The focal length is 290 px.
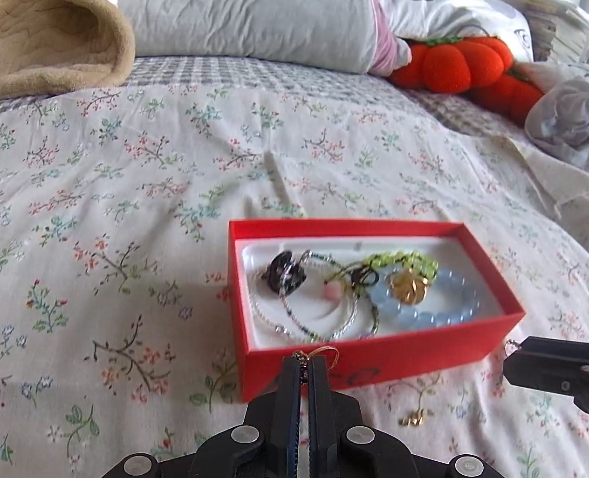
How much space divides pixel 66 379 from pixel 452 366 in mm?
253

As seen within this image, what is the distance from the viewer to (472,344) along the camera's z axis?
0.615ft

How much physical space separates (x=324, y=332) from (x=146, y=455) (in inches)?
5.00

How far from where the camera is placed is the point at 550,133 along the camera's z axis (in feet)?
1.848

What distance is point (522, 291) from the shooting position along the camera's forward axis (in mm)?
281

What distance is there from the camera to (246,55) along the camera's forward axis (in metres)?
0.677

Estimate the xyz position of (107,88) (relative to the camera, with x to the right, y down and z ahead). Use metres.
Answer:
(-0.257, -0.214, 0.388)

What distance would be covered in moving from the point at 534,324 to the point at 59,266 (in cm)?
41.0

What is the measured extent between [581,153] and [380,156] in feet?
1.585

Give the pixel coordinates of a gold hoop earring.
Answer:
[300, 358]

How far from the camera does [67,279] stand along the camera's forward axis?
216 millimetres

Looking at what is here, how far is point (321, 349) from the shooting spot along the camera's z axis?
0.146 meters

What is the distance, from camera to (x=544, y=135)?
57.2 centimetres

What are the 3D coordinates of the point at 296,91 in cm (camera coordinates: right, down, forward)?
(0.2, -22.9, 49.4)

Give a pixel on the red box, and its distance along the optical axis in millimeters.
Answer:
[401, 355], 172 millimeters

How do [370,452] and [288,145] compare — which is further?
[288,145]

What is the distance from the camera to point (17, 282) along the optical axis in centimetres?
20.1

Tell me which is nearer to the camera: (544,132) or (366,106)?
(366,106)

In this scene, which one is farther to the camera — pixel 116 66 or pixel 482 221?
pixel 116 66
